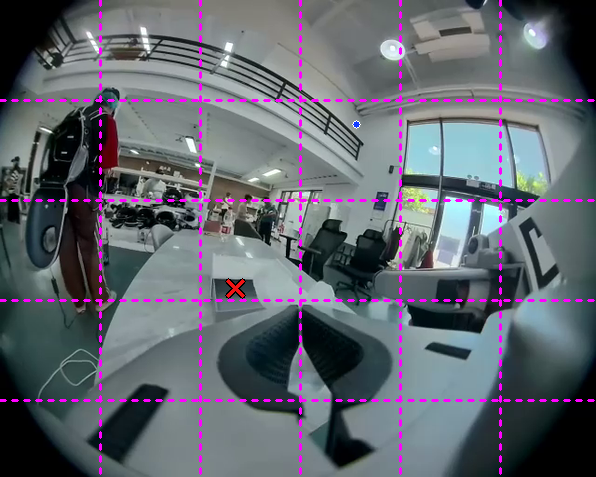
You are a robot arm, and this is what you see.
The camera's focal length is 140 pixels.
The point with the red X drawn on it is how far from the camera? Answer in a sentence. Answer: From the look of it, the point with the red X drawn on it is 37 cm from the camera.
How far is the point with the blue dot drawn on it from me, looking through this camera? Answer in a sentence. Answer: The camera is separated from the point with the blue dot drawn on it by 325 cm.
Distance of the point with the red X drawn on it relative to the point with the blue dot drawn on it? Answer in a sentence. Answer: Taking depth into account, the point with the blue dot drawn on it and the point with the red X drawn on it are 488 cm apart.
